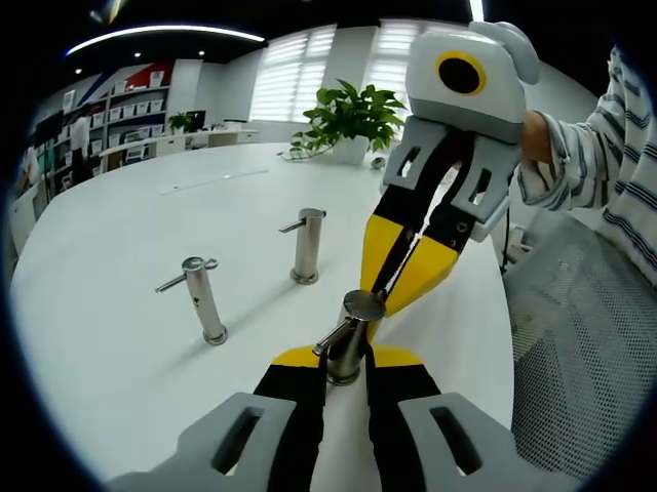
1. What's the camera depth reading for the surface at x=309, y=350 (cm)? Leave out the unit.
9.7
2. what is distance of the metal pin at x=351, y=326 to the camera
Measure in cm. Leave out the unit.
9.1
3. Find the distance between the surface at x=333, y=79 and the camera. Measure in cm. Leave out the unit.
224.7
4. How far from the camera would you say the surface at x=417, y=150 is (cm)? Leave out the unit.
12.3
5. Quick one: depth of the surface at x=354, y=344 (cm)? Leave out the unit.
9.7
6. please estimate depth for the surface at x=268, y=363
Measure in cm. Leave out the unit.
12.0
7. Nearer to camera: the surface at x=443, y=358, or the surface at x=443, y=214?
surface at x=443, y=214
